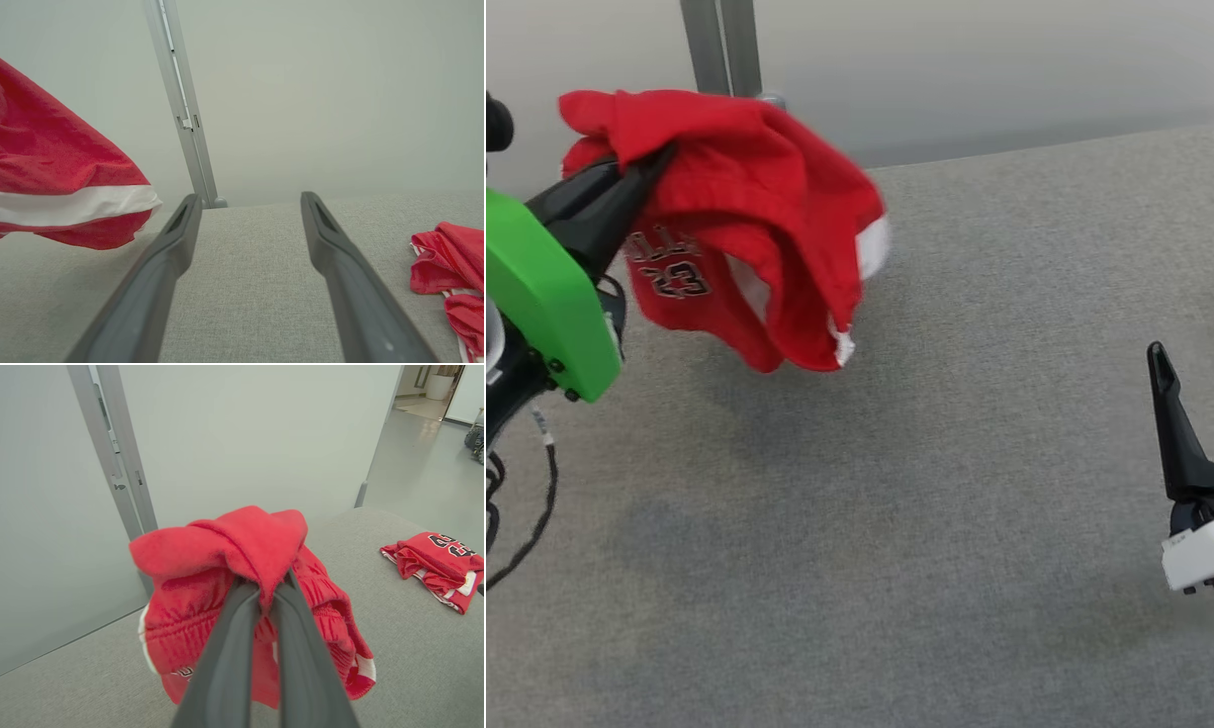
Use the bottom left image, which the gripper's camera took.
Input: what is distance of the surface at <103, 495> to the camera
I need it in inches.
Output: Looks like 21.8 inches.
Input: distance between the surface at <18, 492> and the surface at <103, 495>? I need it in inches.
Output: Roughly 5.7 inches in a straight line.
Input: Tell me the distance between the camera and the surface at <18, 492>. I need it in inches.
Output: The camera is 18.4 inches from the surface at <18, 492>.
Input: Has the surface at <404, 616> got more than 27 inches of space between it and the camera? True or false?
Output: false
